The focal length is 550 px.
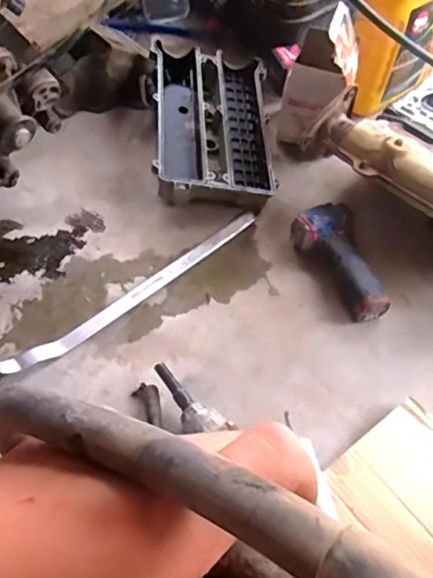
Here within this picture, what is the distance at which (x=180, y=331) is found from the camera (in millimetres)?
820

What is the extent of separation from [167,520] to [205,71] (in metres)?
1.028

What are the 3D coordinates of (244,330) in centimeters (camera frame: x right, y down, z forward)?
(4.2, 6.2, 82.6)

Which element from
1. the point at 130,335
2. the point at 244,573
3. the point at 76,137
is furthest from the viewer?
the point at 76,137

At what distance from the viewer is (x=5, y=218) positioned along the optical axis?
91.2cm

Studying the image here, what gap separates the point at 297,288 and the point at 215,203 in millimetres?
207

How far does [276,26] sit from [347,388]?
760 millimetres

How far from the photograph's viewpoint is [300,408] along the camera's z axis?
2.474 feet

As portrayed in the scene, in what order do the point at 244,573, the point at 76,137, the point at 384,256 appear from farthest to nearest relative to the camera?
the point at 76,137
the point at 384,256
the point at 244,573

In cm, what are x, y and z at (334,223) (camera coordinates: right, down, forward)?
(18.8, -10.4, 88.5)

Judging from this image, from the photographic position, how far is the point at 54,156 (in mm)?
1006

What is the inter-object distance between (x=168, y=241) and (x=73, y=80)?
1.254 ft

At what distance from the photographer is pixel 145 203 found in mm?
949

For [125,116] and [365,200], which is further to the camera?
[125,116]

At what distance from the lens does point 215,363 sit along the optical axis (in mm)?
795

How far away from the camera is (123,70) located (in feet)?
3.418

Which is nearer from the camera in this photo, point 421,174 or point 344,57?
point 421,174

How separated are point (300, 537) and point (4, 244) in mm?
847

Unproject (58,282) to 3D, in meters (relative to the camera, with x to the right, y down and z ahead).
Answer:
(-0.244, -0.010, 0.852)

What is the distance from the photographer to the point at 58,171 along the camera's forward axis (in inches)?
38.73

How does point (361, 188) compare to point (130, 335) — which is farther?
point (361, 188)

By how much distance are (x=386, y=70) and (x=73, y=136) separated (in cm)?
59.5

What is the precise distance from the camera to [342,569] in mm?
114
